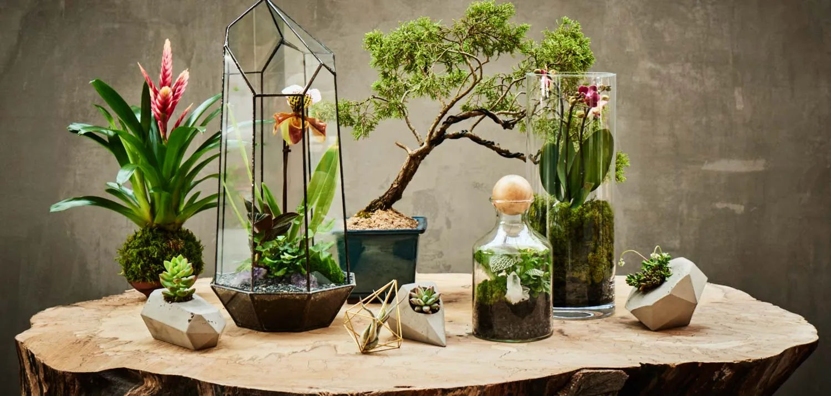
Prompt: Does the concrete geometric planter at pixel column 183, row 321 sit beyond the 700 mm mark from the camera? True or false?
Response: true

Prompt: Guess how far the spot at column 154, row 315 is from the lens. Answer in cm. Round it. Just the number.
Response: 168

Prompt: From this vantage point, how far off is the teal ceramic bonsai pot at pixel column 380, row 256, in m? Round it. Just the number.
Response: 1.98

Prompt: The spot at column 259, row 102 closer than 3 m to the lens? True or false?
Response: true

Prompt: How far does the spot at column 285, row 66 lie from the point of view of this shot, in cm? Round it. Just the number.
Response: 177

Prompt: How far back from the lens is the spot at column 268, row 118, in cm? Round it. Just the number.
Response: 176

